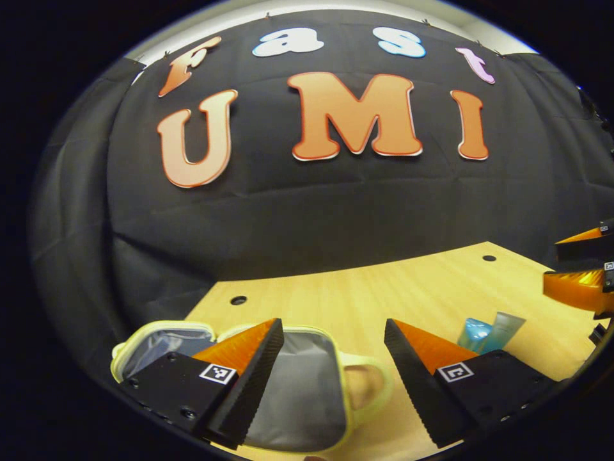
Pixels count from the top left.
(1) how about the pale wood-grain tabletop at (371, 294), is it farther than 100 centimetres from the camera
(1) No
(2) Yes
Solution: 1
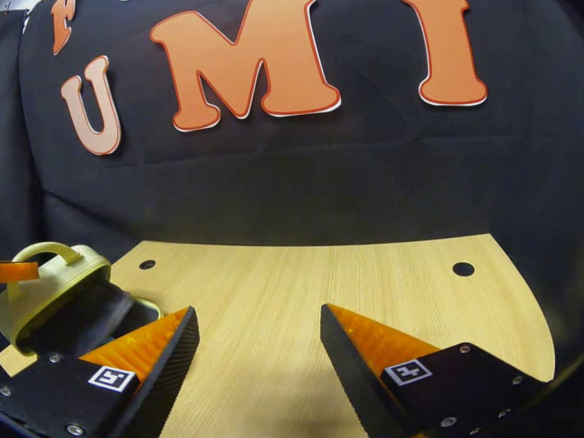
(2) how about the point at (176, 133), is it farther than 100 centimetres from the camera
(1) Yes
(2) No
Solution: 2
